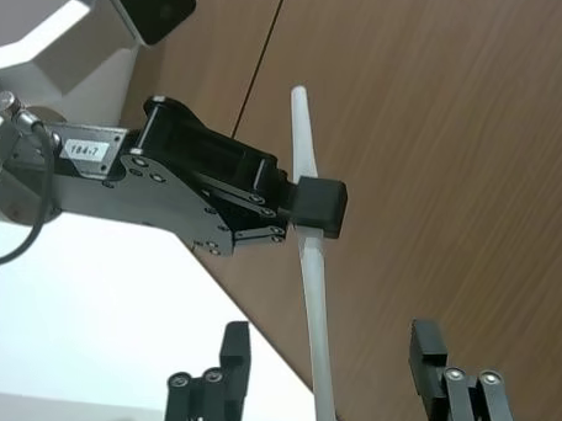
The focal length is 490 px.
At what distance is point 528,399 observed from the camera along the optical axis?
374 mm

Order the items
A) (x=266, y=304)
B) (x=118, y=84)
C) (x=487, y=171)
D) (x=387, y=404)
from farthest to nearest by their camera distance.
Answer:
(x=118, y=84) → (x=266, y=304) → (x=387, y=404) → (x=487, y=171)

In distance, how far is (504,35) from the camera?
1.377 feet

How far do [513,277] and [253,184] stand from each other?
10.87 inches

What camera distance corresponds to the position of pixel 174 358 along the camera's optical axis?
0.519m

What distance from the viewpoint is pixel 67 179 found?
0.822 feet

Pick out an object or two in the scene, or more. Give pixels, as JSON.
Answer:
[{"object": "straw", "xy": [313, 313]}]

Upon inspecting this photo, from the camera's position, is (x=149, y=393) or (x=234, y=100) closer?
(x=149, y=393)

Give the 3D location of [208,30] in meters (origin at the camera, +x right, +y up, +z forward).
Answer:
(-0.113, 0.285, 0.788)

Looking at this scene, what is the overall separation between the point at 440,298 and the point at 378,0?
322 millimetres

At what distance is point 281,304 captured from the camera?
0.607m

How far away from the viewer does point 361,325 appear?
0.507 metres

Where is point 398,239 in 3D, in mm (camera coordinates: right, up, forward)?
(117, -29, 481)

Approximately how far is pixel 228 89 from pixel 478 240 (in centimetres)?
45.1

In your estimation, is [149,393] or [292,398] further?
[292,398]

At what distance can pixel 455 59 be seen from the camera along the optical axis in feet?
1.486

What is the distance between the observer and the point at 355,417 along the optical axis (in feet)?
1.660

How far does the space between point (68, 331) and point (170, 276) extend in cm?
19.7
